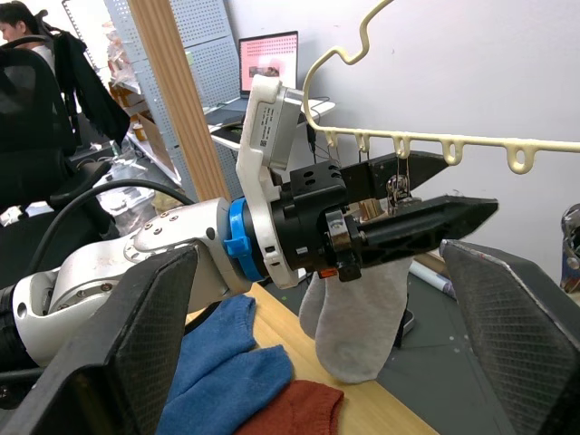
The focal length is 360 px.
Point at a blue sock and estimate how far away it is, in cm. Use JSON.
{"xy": [246, 382], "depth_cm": 36.2}
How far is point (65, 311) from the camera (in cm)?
18.7
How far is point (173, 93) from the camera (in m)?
0.467
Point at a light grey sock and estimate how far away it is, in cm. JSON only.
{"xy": [311, 307], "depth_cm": 35.3}
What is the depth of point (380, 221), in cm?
20.1
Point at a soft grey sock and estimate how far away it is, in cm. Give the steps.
Location: (363, 310)
Opposite edges: (322, 309), (399, 324)
Span in the image = sqrt((399 - 322)^2 + (324 - 309)^2) = 78 px
Actual span: about 7.4 cm
Depth = focal length * actual span / span in the image = 360 * 7.4 / 78 = 34.2 cm
